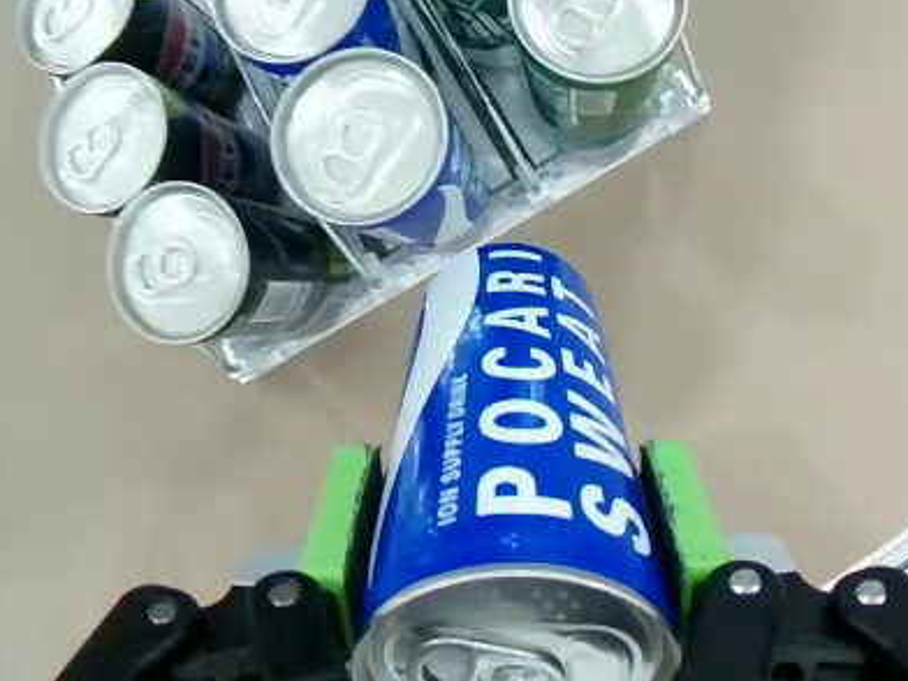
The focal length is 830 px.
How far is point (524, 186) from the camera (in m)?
0.366
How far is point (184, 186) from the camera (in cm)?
25.2
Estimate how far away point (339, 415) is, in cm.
37.0
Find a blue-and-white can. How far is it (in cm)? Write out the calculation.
Location: (369, 154)
Endpoints: (299, 202), (449, 115)
Size in the image = sqrt((449 - 299)^2 + (202 - 115)^2) = 173 px
True size ≈ 5.0 cm
Distance = focal length * true size / size in the image = 830 * 5.0 / 173 = 24.0 cm
